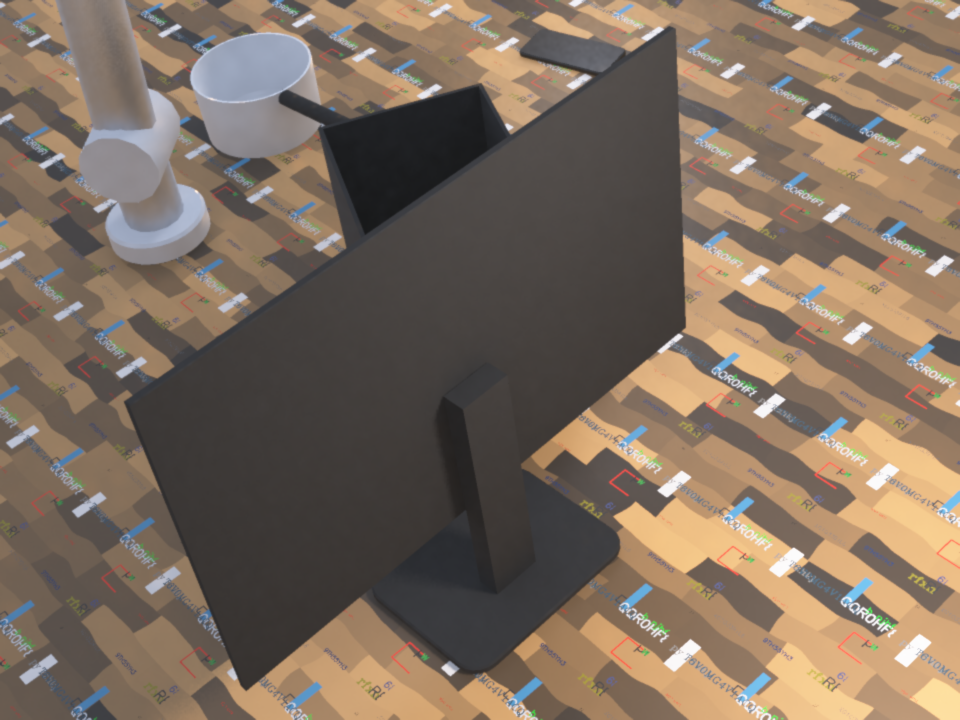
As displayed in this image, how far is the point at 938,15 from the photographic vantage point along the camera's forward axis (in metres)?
2.150

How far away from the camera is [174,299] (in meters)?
1.908

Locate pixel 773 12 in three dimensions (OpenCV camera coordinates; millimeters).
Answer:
(428, -507, 2206)

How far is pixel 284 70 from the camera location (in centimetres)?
218.8

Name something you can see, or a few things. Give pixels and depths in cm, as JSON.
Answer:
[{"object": "phone", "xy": [571, 52], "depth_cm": 218.0}]

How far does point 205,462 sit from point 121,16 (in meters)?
0.793

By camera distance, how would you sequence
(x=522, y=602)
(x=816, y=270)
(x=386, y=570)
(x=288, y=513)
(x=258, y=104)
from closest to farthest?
1. (x=288, y=513)
2. (x=386, y=570)
3. (x=522, y=602)
4. (x=816, y=270)
5. (x=258, y=104)

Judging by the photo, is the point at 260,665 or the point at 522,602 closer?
the point at 260,665

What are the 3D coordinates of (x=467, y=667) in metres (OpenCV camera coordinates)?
(-0.012, 0.296, 1.454)

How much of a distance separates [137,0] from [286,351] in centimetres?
146.5

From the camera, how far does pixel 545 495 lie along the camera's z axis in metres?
1.594

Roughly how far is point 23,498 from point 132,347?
0.814 ft

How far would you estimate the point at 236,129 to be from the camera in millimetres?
2071

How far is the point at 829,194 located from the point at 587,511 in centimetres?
58.4

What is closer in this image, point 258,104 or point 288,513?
point 288,513

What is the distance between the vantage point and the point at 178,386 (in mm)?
1101

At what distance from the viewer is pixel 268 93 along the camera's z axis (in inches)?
86.87

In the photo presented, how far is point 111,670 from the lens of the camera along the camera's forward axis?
4.964 ft
